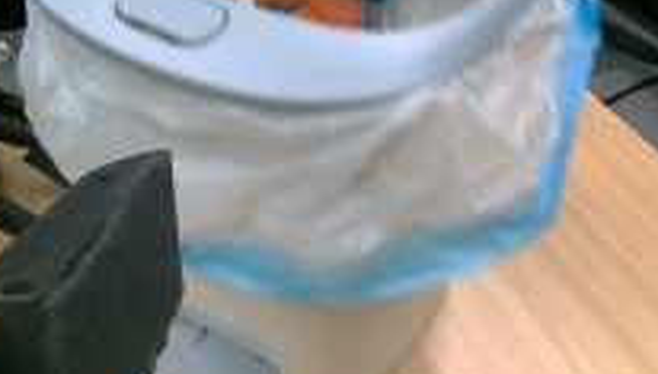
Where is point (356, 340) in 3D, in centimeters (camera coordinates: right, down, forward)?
(1.4, 7.5, 34.9)

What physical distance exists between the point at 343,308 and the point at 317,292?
0.168 ft

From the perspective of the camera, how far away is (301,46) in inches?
8.65

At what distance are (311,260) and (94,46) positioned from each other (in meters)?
0.107

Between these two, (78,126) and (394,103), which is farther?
(78,126)

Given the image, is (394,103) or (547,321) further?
(547,321)

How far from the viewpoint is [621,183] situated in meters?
0.524

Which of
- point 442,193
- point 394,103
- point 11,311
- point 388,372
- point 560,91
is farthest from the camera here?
point 388,372

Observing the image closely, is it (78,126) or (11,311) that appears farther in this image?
(78,126)

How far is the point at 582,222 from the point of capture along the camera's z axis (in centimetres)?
49.7

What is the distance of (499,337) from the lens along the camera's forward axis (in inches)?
17.11

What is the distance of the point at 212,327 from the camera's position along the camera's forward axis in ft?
1.293

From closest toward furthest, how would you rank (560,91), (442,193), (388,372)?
(442,193) < (560,91) < (388,372)

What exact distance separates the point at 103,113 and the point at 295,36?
8.4 cm

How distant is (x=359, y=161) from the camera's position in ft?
0.754

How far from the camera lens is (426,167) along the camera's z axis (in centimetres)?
23.7

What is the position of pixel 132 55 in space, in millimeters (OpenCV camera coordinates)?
(-63, -42, 225)

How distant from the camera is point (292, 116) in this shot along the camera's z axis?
0.220 meters

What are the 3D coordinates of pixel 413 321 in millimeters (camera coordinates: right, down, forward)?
(47, 73, 387)

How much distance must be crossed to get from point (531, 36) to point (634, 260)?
0.273 meters

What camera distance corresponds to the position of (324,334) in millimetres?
337

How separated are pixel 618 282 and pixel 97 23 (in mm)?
376

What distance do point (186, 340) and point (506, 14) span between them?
0.833ft
